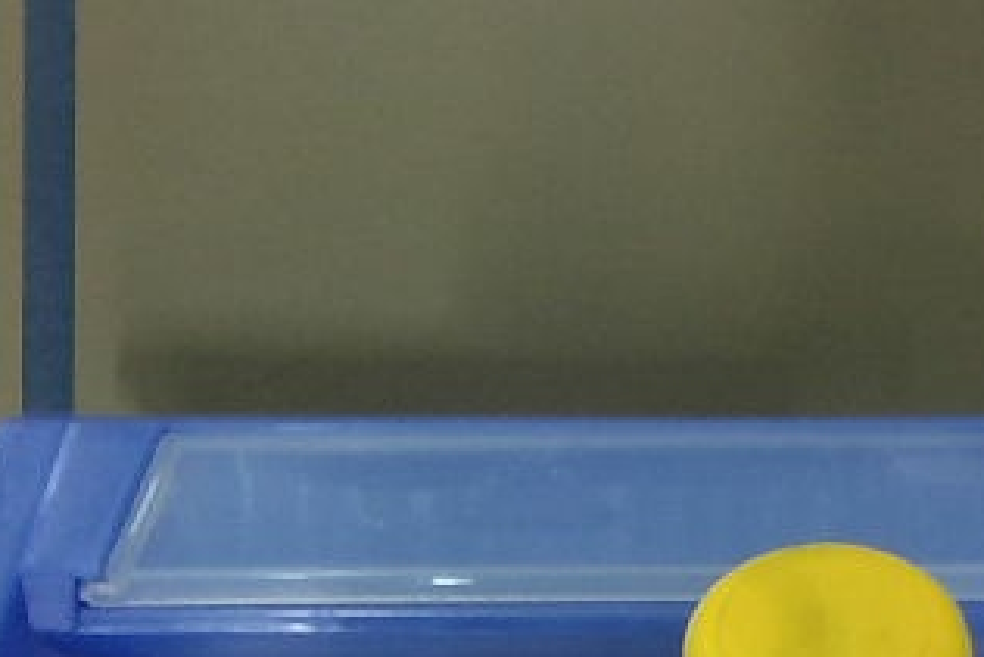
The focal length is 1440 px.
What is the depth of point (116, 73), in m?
0.281
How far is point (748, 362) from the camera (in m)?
0.283
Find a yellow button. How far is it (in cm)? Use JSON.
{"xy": [826, 649], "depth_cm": 19.4}
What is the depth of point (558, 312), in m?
0.282
